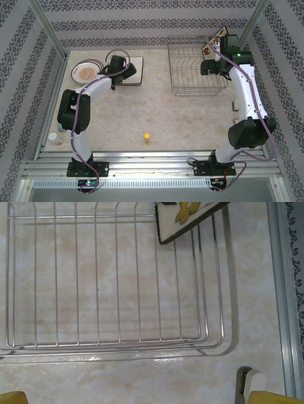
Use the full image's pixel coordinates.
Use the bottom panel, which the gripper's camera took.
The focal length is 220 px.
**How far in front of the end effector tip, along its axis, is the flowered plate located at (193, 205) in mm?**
Around 240 mm to go.

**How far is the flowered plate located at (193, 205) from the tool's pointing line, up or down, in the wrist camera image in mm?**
79 mm up relative to the gripper axis.

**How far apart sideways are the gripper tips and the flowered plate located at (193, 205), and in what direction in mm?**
Around 71 mm to the right.

